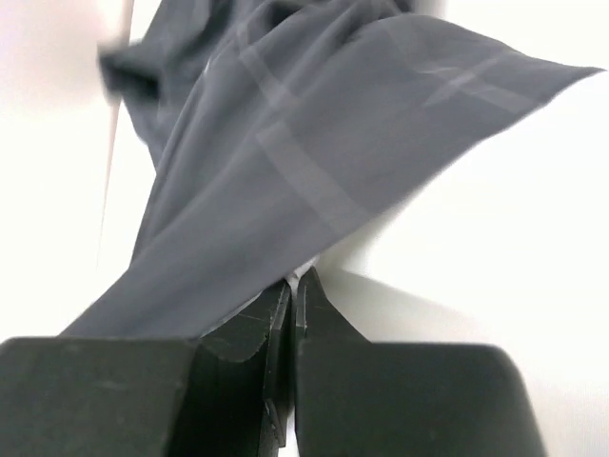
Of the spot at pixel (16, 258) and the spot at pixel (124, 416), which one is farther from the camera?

The spot at pixel (16, 258)

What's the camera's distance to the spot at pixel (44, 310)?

592 mm

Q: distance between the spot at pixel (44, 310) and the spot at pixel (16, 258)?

106 mm

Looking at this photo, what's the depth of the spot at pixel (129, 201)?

580 mm

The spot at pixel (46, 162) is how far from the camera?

524 mm

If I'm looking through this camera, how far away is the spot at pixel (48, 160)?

526 mm

